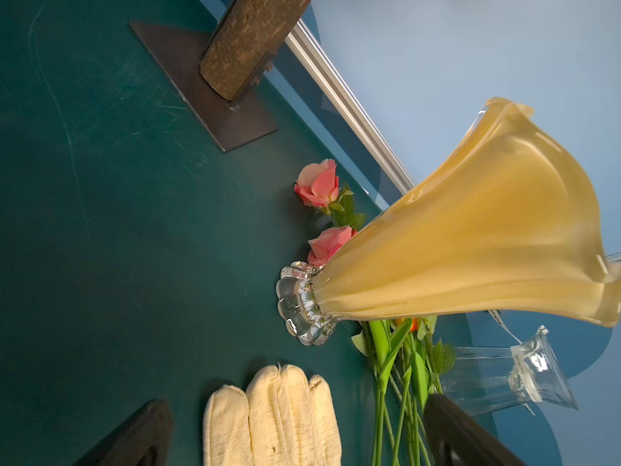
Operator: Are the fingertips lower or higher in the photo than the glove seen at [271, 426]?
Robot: higher
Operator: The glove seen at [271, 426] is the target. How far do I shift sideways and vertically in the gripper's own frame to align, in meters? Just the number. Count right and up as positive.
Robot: -0.021, -0.115
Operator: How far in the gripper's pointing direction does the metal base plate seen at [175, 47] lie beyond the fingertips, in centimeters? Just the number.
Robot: 28.0
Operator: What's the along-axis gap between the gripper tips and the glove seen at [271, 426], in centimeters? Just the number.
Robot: 5.9
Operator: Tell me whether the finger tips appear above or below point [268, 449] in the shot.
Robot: above
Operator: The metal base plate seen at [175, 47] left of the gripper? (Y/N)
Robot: Y
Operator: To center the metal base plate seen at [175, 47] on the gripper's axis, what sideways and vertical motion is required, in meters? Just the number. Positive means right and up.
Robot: -0.133, 0.142
